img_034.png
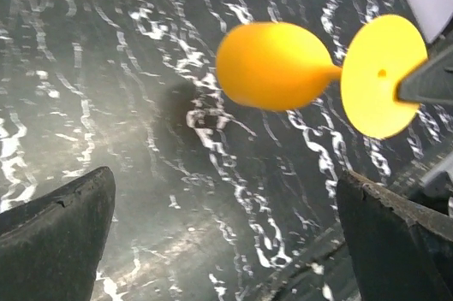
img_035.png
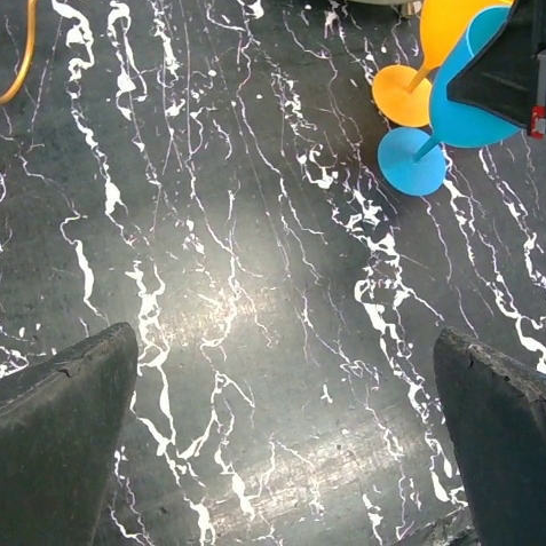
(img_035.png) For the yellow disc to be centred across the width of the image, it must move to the left.
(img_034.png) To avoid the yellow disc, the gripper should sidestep left.
